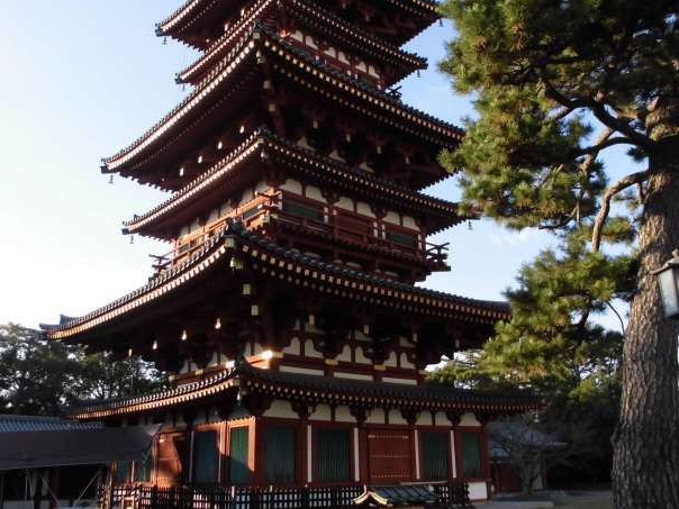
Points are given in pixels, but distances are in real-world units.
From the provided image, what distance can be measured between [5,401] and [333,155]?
4003cm

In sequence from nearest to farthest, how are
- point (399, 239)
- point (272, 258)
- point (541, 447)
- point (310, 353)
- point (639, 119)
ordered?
1. point (639, 119)
2. point (272, 258)
3. point (310, 353)
4. point (399, 239)
5. point (541, 447)

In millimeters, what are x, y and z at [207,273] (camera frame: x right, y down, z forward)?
(-3094, 439, 15114)

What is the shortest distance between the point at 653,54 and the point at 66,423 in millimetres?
38647

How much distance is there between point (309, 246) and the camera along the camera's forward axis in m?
18.1

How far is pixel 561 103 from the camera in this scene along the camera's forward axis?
1096cm

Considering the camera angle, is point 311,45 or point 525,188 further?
point 311,45

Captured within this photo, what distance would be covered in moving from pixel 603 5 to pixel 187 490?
14129 mm

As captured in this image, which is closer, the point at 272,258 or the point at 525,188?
the point at 525,188

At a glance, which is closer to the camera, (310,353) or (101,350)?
(310,353)

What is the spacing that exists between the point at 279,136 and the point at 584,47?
9.71 meters

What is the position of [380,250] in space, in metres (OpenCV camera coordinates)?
(1.22, -0.14, 18.84)

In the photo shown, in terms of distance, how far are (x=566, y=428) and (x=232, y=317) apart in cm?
3325

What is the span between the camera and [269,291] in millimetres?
15647

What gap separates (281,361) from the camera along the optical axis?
16.5 metres

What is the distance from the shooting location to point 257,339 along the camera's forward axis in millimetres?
16805

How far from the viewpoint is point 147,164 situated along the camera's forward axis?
22815mm

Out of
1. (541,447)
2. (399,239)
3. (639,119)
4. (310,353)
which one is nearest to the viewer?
(639,119)

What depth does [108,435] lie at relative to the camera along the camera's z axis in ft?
56.7

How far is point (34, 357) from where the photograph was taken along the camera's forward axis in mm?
49257

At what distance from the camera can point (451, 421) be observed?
1931 centimetres

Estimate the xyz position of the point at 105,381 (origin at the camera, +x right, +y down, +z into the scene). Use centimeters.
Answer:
(-1868, 1010, 5198)

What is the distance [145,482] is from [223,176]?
9.47 metres
